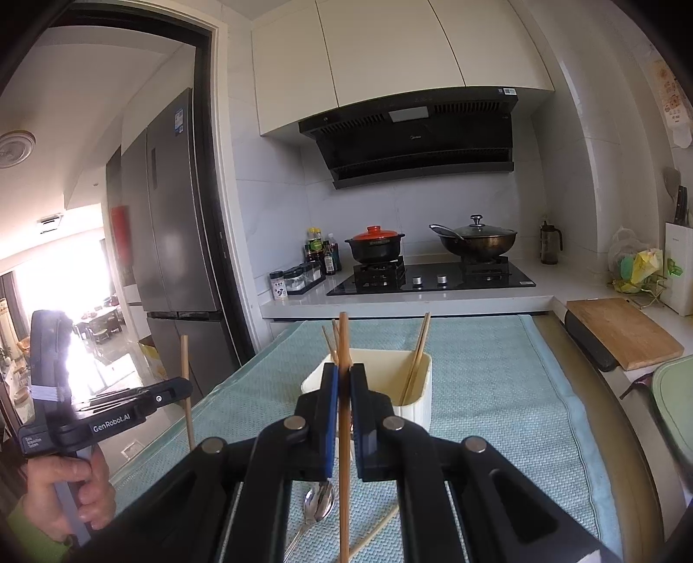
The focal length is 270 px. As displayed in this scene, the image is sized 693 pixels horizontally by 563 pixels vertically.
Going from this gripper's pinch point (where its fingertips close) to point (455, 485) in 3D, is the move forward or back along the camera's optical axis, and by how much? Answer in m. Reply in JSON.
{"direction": "back", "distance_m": 0.075}

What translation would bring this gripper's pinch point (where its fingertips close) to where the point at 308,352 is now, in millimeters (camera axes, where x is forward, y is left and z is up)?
(589, 95, -109)

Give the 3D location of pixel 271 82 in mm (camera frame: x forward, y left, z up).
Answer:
(884, 326, 998)

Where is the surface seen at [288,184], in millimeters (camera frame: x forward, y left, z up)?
(1230, 270, 576)

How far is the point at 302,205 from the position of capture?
1.361 m

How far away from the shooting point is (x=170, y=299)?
1.185m

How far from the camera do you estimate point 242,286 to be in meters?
0.941

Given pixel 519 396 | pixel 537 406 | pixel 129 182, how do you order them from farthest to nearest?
pixel 129 182, pixel 519 396, pixel 537 406

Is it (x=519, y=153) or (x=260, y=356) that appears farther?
(x=519, y=153)

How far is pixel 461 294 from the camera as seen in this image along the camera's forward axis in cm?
77.7

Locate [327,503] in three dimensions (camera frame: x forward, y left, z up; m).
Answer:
(0.260, 0.019, -0.255)

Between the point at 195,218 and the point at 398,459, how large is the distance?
1136 millimetres

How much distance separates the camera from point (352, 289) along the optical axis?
1036 mm

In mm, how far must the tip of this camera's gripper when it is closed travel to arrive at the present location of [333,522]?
264

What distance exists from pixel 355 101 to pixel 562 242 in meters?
1.057

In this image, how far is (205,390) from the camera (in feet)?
4.297

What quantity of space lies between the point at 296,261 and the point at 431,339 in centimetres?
82.8

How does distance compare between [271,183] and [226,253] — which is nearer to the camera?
[226,253]

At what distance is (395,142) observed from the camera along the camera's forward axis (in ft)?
3.338

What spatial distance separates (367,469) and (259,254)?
3.445 feet

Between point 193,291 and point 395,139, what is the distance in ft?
3.716

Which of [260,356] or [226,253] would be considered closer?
[260,356]

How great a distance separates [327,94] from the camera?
33.00 inches

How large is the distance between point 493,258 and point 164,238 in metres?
1.468

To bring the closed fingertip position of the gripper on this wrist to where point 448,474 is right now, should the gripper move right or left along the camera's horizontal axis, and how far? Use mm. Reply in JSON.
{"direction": "right", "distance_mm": 29}

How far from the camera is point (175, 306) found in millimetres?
1184

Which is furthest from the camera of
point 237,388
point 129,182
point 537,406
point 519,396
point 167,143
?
point 129,182
